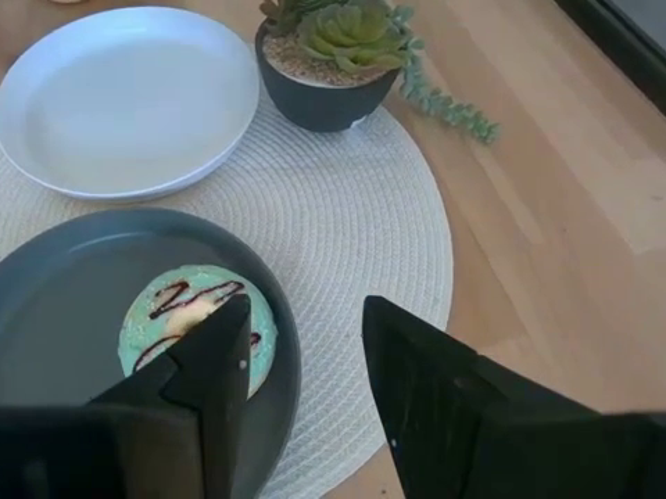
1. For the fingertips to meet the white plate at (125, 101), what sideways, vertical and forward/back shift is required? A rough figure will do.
5 in left, 2 in up and 11 in forward to reach the white plate at (125, 101).
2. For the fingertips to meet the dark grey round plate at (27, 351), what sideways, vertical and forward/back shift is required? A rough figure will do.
6 in left, 4 in down and 5 in forward to reach the dark grey round plate at (27, 351).
